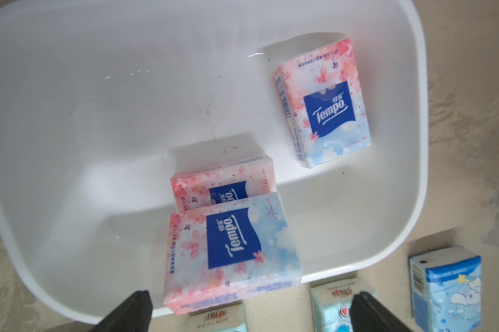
If your gaze crosses the photo side to side and lands on the pink-and-blue packet at (x=232, y=256) later than the tissue pack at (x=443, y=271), which edge is it heading toward, left or right?
Answer:
left
In a list sorted by increasing x-coordinate, would an object exactly at the image centre come before or after the tissue pack?
Answer:
before
With focus locked on the tissue pack, does the pink-and-blue packet at (x=232, y=256) sit behind the focus or in front of the focus?
Answer:
in front of the focus
Is the white storage box at (x=112, y=94) farther from the left or right edge of the photo?
Answer:
right
First claim: the pink-and-blue packet at (x=232, y=256) is not nearer the camera than the tissue pack. Second claim: the tissue pack is not nearer the camera than the pink-and-blue packet at (x=232, y=256). Which is mistaken, the first claim or the second claim?
Answer:
the first claim
